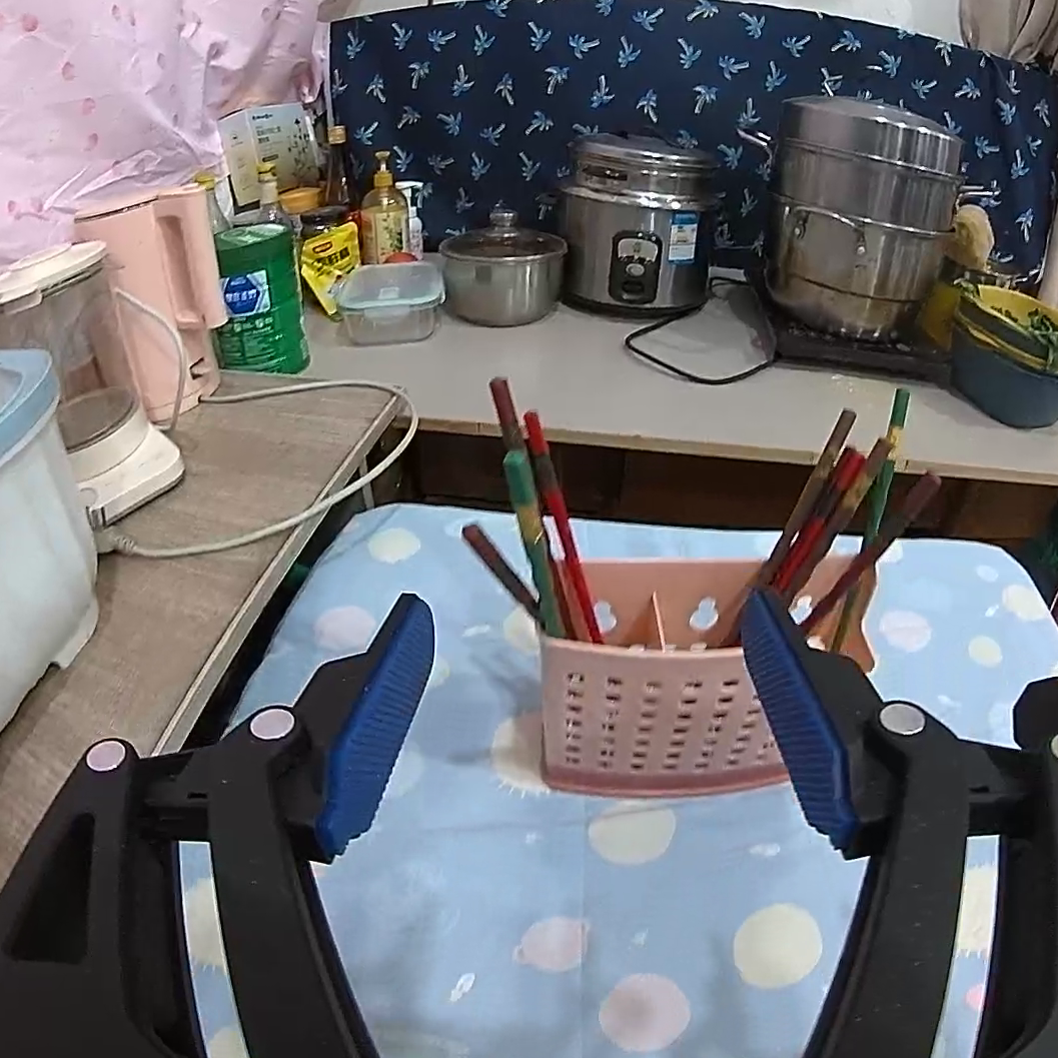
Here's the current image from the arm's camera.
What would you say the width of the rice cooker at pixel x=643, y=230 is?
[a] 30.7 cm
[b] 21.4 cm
b

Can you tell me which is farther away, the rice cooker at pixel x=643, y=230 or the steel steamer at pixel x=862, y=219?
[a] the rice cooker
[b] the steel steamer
a

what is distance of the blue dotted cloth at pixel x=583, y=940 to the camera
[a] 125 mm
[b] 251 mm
b

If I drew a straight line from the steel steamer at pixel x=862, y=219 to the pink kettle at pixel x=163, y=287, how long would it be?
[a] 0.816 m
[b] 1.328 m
a

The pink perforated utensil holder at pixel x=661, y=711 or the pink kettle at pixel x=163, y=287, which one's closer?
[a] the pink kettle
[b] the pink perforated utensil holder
b

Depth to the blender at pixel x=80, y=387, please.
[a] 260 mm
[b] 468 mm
b

